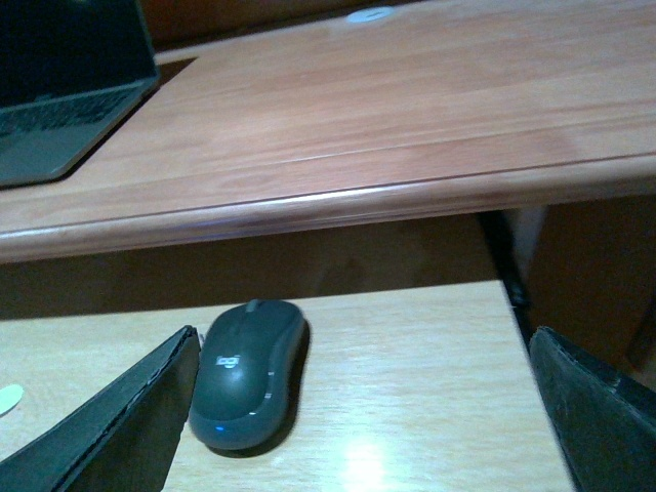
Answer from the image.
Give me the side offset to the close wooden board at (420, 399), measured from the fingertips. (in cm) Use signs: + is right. +4.3
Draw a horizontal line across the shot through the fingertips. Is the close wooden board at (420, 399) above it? no
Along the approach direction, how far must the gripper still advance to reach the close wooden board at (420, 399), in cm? 7.8
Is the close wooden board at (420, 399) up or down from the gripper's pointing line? down
